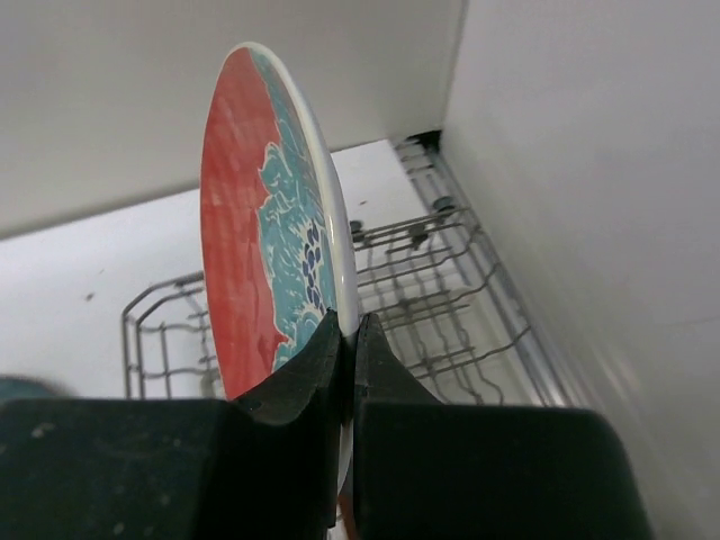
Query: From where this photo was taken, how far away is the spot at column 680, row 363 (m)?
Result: 0.420 m
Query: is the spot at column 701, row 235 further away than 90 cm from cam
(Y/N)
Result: N
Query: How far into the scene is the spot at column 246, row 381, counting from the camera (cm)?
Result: 25.7 cm
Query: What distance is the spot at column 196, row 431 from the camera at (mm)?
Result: 32 mm
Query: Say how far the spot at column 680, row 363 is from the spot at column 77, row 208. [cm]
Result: 82.3 cm
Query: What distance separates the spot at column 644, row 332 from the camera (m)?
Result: 0.455 m
